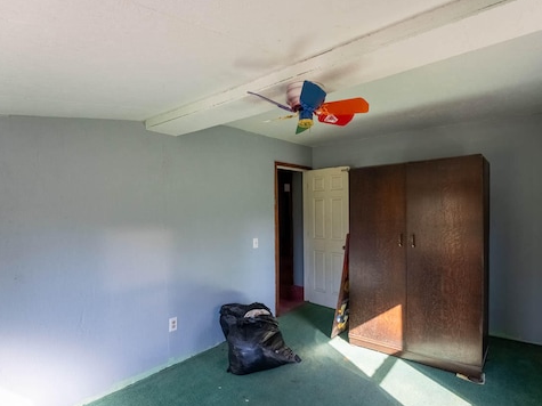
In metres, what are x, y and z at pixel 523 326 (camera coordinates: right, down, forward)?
(2.45, 1.20, 2.56)

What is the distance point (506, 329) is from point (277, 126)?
308 cm

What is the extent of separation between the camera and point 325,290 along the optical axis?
390 centimetres

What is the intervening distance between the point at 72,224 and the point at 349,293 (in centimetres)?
237

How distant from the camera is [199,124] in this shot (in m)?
2.31

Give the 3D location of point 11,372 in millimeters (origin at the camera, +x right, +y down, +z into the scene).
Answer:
(-1544, 1033, 1951)

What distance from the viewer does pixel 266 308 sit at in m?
3.01

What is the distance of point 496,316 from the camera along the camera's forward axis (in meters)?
2.70

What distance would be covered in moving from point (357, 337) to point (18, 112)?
10.1ft

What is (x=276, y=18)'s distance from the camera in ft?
3.44

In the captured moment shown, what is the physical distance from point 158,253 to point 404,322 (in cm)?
222

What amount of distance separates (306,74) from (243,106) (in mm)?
560

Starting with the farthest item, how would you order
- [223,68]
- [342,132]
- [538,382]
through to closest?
[342,132], [538,382], [223,68]

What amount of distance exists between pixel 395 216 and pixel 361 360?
1319 mm

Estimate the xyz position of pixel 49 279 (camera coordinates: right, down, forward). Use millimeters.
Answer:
(-1418, 510, 2103)

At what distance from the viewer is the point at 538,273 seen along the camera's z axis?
250 centimetres

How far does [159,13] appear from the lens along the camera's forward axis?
3.30 feet

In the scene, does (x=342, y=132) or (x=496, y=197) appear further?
(x=342, y=132)

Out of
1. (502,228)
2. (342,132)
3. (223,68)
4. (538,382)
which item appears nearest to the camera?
(223,68)

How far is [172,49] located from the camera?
1.25 metres

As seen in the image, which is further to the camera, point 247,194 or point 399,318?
point 247,194

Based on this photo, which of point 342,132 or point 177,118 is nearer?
point 177,118

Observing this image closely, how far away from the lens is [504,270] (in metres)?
2.66
